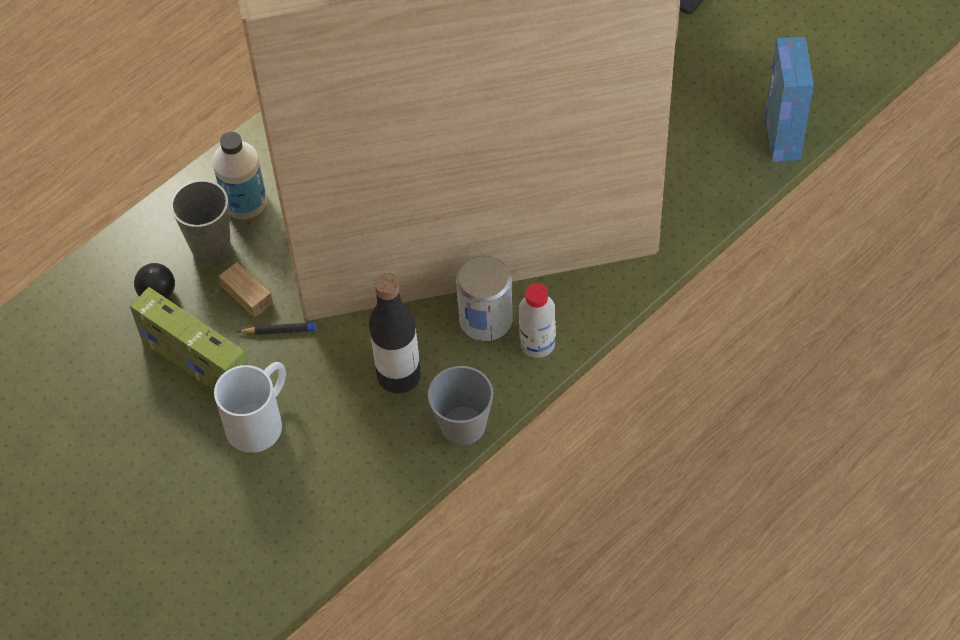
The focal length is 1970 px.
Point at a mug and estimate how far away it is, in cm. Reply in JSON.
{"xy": [250, 406], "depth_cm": 266.9}
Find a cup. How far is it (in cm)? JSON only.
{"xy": [203, 220], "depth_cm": 279.8}
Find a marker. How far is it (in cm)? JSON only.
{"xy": [280, 328], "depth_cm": 272.5}
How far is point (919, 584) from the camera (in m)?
3.429
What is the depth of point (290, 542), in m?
2.565
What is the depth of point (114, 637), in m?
2.503
